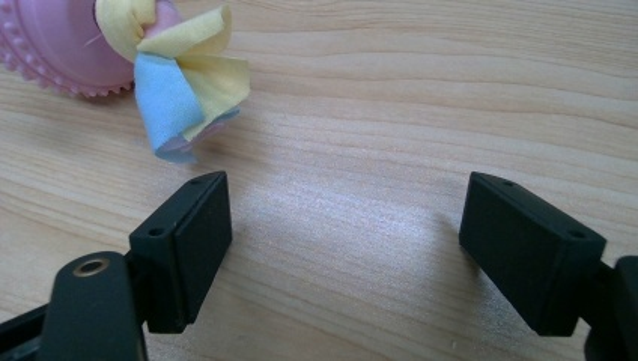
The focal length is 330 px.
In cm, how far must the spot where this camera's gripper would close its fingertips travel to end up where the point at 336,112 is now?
3.6

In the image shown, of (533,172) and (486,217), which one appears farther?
(533,172)

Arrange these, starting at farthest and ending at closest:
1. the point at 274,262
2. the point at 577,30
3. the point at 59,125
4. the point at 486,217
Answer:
the point at 577,30
the point at 59,125
the point at 274,262
the point at 486,217

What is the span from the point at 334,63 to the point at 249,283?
3.71 inches

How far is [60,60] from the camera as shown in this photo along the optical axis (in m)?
0.099

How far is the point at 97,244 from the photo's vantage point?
102mm

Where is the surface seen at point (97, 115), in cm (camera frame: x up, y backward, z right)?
(2.5, -12.6, -8.6)

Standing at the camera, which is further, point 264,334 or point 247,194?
point 247,194

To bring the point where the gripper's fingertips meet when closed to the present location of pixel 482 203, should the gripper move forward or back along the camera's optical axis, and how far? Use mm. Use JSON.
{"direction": "back", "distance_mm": 32}

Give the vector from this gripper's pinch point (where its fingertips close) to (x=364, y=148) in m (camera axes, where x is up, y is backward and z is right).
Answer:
(0.018, -0.006, 0.008)

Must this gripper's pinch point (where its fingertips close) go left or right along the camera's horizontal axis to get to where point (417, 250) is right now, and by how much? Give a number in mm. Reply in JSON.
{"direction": "right", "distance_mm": 22}

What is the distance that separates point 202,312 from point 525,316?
80 millimetres

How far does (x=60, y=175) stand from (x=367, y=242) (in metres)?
0.108

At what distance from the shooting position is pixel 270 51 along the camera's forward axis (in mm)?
142

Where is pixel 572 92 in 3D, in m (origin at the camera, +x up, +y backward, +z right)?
(0.035, -0.130, 0.102)

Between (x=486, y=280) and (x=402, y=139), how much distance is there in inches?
2.13

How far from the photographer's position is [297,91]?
0.131m

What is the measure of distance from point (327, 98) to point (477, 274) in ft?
0.267

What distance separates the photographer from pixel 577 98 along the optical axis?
0.129 m

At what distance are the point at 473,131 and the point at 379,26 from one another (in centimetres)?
6.7

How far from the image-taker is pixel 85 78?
0.107 meters

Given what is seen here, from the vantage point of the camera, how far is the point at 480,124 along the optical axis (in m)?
0.123

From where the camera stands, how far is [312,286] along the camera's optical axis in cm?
9.6

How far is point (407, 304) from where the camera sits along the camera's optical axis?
0.093 metres

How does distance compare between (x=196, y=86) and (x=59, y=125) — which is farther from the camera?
(x=59, y=125)

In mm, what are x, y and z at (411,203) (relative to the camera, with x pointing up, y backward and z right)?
(-8, -108, 31)

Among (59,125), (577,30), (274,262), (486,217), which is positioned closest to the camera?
(486,217)
